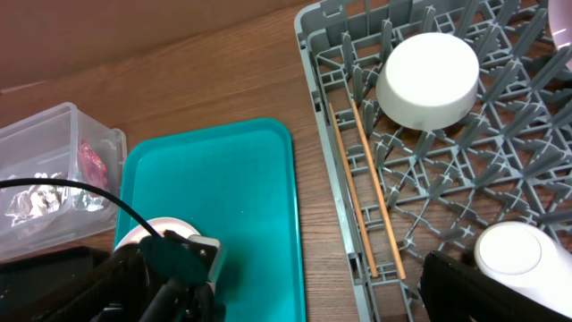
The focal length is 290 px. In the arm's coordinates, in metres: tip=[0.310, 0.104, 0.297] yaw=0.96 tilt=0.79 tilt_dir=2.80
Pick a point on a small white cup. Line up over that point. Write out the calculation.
Small white cup: at (427, 80)
Going straight down, the gripper lands at: (344, 259)
Error right in the picture ~ 0.109 m
Error up in the picture ~ 0.193 m
Picture right, in the arm's axes = (cos(yaw), sin(yaw)) = (cos(0.96), sin(0.96)) = (0.574, 0.819)
Picture up, in the arm's axes = (-sin(yaw), cos(yaw)) = (-0.819, 0.574)
Move = error right * picture right + error up * picture up = 0.109 * (0.574, 0.819) + 0.193 * (-0.819, 0.574) = (-0.096, 0.200) m
New position = tip + move = (0.310, 0.104) + (-0.096, 0.200) = (0.214, 0.304) m
Length of the move = sqrt((-0.096)**2 + 0.200**2) = 0.222 m
Lined up before the move (within 0.02 m)? 0.222 >= 0.02, so no
